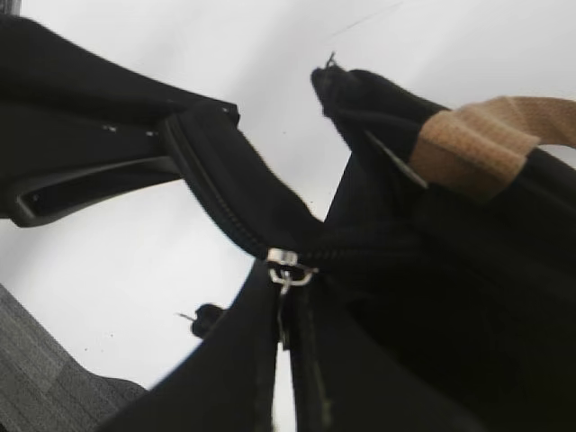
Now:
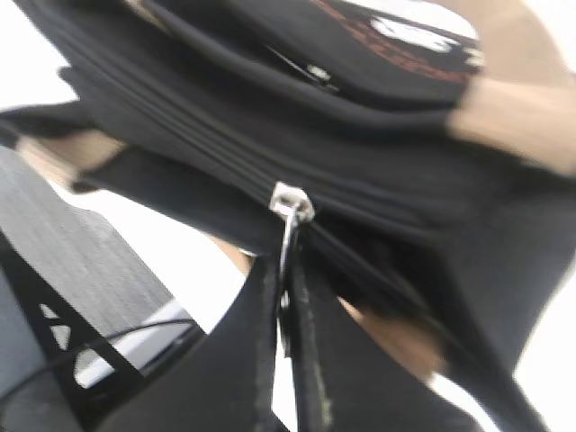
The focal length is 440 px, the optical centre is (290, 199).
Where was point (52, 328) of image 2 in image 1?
out of view
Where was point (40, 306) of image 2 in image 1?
out of view
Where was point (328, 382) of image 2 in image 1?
on the gripper
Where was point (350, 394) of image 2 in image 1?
on the gripper
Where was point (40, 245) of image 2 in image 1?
out of view
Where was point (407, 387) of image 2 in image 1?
on the gripper
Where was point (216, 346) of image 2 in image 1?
on the gripper
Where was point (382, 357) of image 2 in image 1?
on the gripper
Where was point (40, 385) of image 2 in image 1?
out of view
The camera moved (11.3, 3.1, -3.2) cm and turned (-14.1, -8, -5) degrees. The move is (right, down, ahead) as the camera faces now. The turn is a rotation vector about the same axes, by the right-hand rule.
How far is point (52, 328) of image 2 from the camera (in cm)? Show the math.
Same point in image 1: out of view, so can't triangulate
Depth ≈ 49.0 cm
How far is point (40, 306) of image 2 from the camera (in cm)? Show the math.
Same point in image 1: out of view, so can't triangulate
Depth ≈ 48.4 cm
